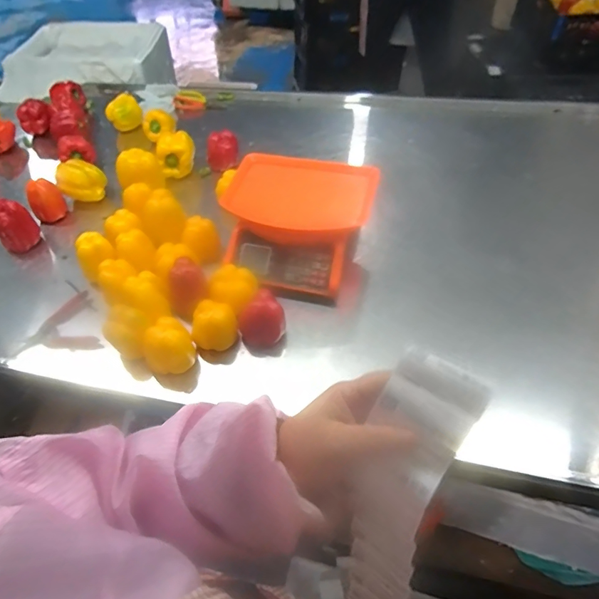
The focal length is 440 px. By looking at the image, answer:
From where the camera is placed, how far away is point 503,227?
93.1cm

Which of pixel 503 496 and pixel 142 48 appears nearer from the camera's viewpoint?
pixel 503 496

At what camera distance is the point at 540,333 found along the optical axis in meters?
1.701

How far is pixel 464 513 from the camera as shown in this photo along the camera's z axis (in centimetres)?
102.4

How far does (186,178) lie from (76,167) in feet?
0.832

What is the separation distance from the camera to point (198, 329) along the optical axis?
0.721m

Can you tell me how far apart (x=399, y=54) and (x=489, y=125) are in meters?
1.419

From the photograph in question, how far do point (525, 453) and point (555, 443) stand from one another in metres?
0.105

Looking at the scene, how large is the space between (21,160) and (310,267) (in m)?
0.941

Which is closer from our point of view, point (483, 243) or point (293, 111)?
point (483, 243)

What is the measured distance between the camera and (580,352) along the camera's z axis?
1.600 metres

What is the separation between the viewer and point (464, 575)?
3.541ft

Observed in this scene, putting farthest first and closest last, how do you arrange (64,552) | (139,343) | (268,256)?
(268,256) > (139,343) > (64,552)

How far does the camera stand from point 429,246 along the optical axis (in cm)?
91.3

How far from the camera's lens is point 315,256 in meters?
0.824

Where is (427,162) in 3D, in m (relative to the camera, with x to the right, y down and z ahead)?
(0.287, -0.309, 1.084)

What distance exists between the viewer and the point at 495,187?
0.993m

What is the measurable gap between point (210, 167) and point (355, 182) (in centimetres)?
40.7

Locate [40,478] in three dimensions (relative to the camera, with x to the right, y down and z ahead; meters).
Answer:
(-0.182, 0.125, 0.284)

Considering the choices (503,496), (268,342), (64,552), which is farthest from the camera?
(503,496)

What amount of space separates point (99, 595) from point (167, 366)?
0.532 meters

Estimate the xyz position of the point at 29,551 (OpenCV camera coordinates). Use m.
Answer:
(-0.125, 0.117, 0.184)
